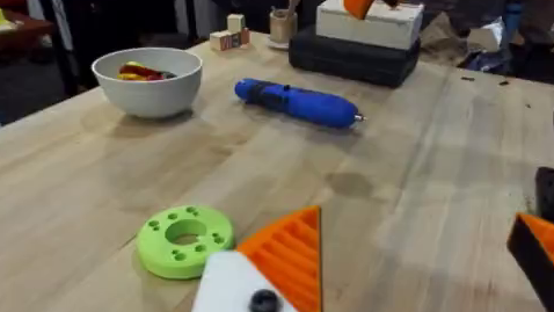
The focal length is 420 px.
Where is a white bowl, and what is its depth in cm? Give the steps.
Location: (154, 99)
Endpoints: (99, 82), (199, 82)
Size in the image = 199 − 99 = 100 px
Real size ≈ 13.1 cm
Distance = focal length × real size ÷ size in the image = 420 × 13.1 ÷ 100 = 55.0 cm
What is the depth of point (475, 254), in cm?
42.9
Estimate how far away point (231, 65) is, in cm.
84.4
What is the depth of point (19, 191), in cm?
46.6
